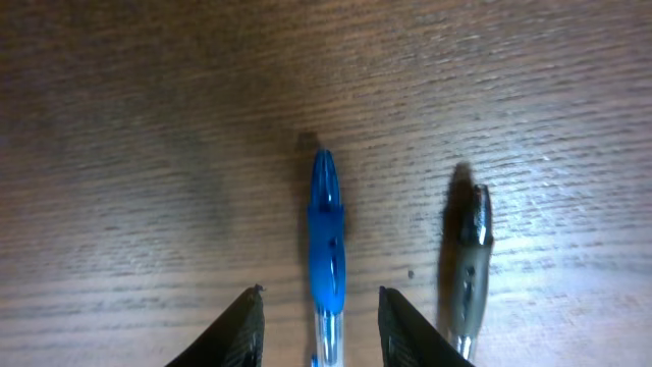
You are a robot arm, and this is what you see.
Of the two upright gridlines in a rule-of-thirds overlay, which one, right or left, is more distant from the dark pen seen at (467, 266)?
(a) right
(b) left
(b)
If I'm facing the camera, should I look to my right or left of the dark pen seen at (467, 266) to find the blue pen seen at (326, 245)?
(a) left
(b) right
(b)
